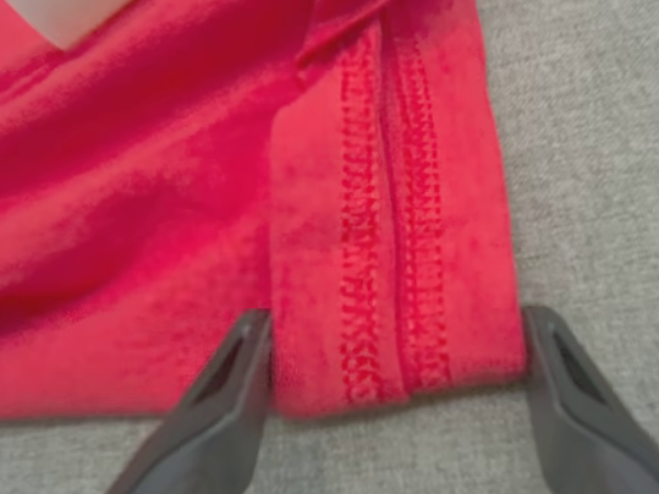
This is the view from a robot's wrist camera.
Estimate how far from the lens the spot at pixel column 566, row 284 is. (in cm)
10.2 cm
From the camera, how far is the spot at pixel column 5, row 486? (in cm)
12.0 cm
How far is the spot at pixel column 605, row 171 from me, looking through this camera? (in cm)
10.8 cm
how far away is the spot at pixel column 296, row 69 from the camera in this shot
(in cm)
12.6 cm
